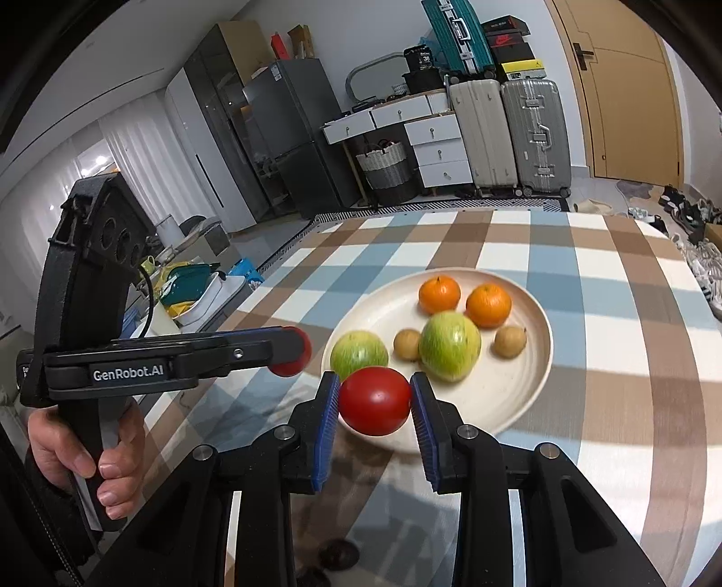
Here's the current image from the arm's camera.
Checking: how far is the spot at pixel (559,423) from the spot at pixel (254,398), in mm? Approximately 290 millimetres.
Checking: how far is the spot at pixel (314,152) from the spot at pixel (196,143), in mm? Approximately 1882 millimetres.
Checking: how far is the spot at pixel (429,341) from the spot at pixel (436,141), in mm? Approximately 1729 millimetres.
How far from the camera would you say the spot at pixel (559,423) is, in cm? Close to 15 centimetres.
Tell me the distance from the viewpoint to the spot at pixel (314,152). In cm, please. Roughly 186 centimetres.
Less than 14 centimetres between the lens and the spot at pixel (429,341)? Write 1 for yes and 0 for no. 0
